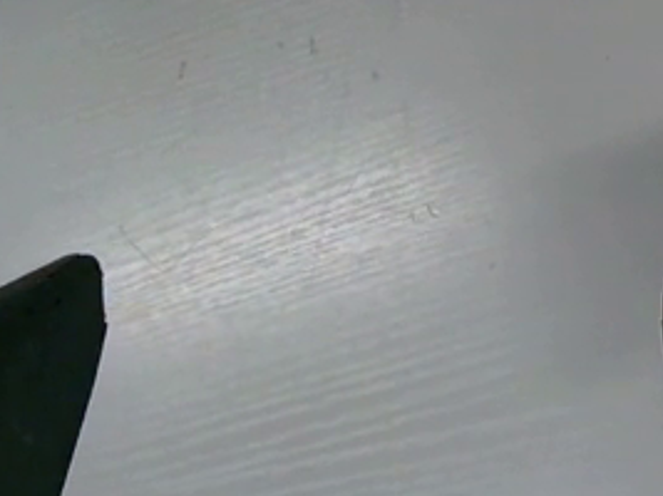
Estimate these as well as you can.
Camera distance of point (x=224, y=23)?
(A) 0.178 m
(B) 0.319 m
B
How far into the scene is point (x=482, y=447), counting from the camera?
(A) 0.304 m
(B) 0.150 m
A
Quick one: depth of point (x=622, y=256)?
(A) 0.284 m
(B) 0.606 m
A
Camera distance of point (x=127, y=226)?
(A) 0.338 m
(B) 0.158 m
A
